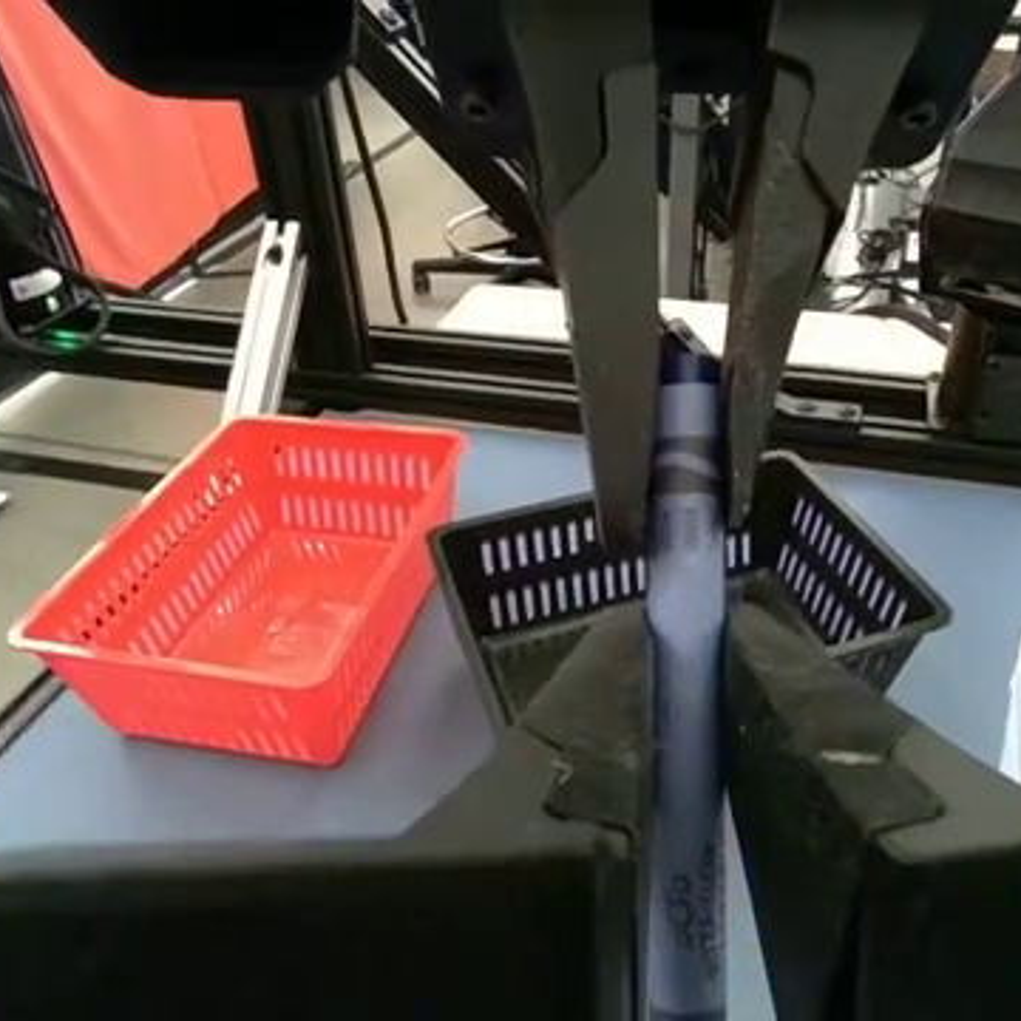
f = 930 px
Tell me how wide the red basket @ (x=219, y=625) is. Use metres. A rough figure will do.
0.12 meters
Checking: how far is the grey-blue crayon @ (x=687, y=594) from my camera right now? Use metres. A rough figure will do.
0.10 meters
